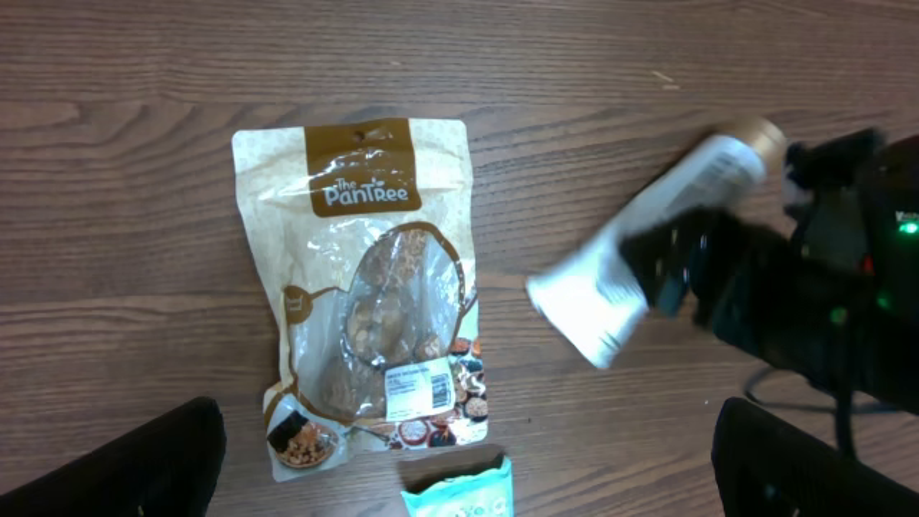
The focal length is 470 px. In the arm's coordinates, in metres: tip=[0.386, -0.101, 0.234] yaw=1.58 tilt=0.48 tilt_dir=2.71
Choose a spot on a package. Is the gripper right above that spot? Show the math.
Package: pixel (355, 191)
Spot straight below the gripper: (390, 302)
Error right in the picture ~ -0.022 m
Error up in the picture ~ 0.070 m
Picture right, in the arm's axes = (cos(yaw), sin(yaw)) = (cos(1.58), sin(1.58)) = (-0.009, 1.000)
Picture up, in the arm's axes = (-sin(yaw), cos(yaw)) = (-1.000, -0.009)
Move = error right * picture right + error up * picture up = -0.022 * (-0.009, 1.000) + 0.070 * (-1.000, -0.009) = (-0.070, -0.023) m
Goal = tip + move = (0.386, -0.101) + (-0.070, -0.023) = (0.316, -0.124) m
Length of the move = sqrt((-0.070)**2 + (-0.023)**2) = 0.074 m
Lined up (within 0.02 m)? 0.074 >= 0.02, so no
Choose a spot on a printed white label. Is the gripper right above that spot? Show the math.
Printed white label: pixel (420, 382)
Spot straight below the gripper: (390, 302)
Error right in the picture ~ 0.020 m
Error up in the picture ~ -0.055 m
Picture right, in the arm's axes = (cos(yaw), sin(yaw)) = (cos(1.58), sin(1.58)) = (-0.009, 1.000)
Picture up, in the arm's axes = (-sin(yaw), cos(yaw)) = (-1.000, -0.009)
Move = error right * picture right + error up * picture up = 0.020 * (-0.009, 1.000) + (-0.055) * (-1.000, -0.009) = (0.055, 0.020) m
Goal = tip + move = (0.386, -0.101) + (0.055, 0.020) = (0.441, -0.081) m
Length of the move = sqrt(0.055**2 + 0.020**2) = 0.059 m
Lined up (within 0.02 m)? 0.059 >= 0.02, so no
